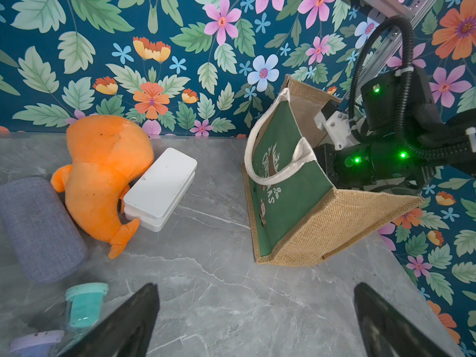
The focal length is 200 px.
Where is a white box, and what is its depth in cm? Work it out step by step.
Pixel: (161, 188)
Edge pixels: (139, 218), (182, 152)
Size in the image = sqrt((182 - 139)^2 + (218 - 152)^2) = 79 px
Physical size: about 13.8 cm
Distance = focal length * physical size / size in the image = 200 * 13.8 / 79 = 34.9 cm
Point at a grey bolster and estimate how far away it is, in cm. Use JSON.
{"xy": [39, 228], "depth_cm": 26.0}
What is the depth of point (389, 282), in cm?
50.9
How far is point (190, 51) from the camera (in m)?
0.386
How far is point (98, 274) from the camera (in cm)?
28.8
